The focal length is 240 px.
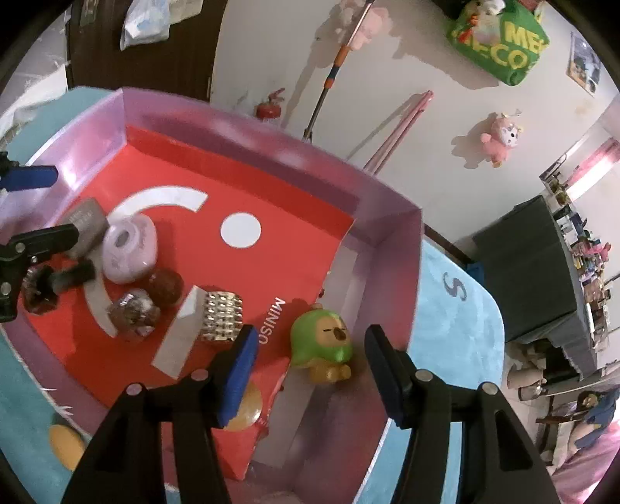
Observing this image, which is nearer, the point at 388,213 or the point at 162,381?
the point at 162,381

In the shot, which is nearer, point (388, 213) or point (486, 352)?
point (388, 213)

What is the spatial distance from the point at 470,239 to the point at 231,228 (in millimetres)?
1495

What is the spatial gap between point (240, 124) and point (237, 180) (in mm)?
49

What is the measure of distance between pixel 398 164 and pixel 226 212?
1136 millimetres

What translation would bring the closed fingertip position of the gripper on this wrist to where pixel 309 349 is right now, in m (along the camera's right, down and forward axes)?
(-0.002, 0.010, 0.003)

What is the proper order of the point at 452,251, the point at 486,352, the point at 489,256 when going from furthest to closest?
the point at 452,251
the point at 489,256
the point at 486,352

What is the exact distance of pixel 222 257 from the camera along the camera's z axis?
6.63 inches

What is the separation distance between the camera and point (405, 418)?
63 mm

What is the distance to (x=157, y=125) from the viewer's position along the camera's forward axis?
16.3 cm

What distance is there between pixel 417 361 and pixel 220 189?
0.231 m

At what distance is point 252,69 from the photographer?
0.863 m

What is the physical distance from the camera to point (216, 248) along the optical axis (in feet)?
0.557

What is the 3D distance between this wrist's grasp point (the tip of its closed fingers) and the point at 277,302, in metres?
0.047

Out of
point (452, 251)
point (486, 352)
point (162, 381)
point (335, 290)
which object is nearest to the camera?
point (162, 381)

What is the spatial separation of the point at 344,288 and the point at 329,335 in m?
0.063

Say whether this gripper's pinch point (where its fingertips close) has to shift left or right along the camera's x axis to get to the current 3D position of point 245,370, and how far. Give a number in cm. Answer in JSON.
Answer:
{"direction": "left", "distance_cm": 2.8}

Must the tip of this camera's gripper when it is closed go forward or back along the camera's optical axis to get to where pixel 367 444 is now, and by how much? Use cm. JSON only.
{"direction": "back", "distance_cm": 4.0}

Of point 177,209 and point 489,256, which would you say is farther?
point 489,256

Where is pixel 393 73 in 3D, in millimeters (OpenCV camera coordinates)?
(346, -815, 696)

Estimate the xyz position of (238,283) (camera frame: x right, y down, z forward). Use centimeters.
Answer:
(-5.2, 1.1, 16.4)

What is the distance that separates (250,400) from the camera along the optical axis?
4.69 inches

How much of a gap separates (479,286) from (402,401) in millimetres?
273

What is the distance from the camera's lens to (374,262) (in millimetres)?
197

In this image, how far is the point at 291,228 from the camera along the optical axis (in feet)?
0.627

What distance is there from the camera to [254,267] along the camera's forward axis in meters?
0.172

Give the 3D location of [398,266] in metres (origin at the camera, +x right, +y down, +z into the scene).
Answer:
(0.061, -0.002, 0.158)
